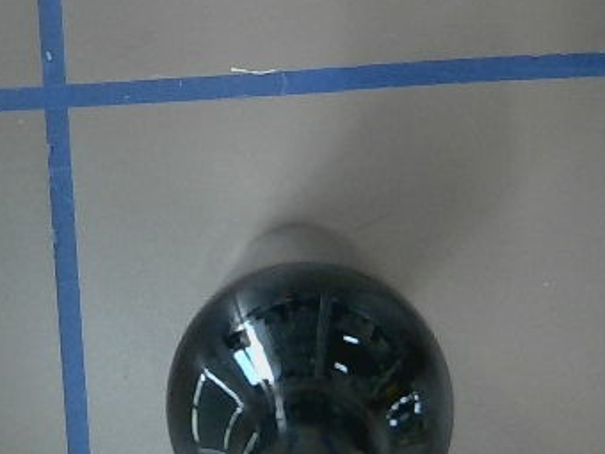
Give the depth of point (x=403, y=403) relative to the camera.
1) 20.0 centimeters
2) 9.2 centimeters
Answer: 1) 20.0 centimeters
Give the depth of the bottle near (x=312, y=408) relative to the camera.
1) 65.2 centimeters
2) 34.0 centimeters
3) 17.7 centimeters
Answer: 3) 17.7 centimeters
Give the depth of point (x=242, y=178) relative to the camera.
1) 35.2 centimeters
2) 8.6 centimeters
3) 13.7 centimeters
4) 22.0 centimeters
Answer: 1) 35.2 centimeters
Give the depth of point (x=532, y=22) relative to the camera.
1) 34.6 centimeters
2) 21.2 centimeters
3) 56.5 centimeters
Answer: 1) 34.6 centimeters
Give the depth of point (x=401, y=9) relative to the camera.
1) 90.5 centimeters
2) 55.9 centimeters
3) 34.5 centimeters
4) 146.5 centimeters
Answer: 3) 34.5 centimeters
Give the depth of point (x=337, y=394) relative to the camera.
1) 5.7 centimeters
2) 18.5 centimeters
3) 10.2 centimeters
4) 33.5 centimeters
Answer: 2) 18.5 centimeters
